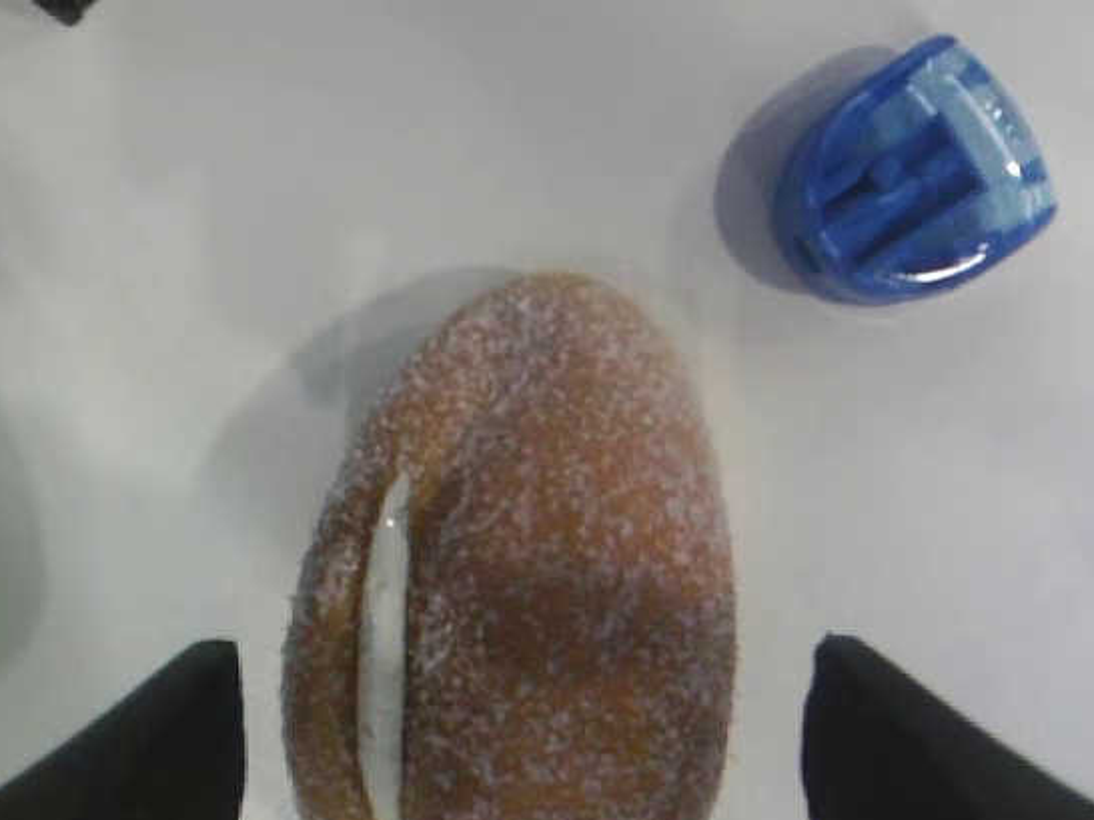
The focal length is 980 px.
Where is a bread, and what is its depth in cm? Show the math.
Pixel: (533, 460)
Edge pixels: (295, 618), (732, 618)
Size in pixels = 732 - 295 = 437 px
Real size: about 5.6 cm
Depth = focal length * real size / size in pixels = 980 * 5.6 / 437 = 12.6 cm
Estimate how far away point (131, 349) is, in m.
0.177
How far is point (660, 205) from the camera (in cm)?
17.4
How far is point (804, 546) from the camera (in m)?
0.179
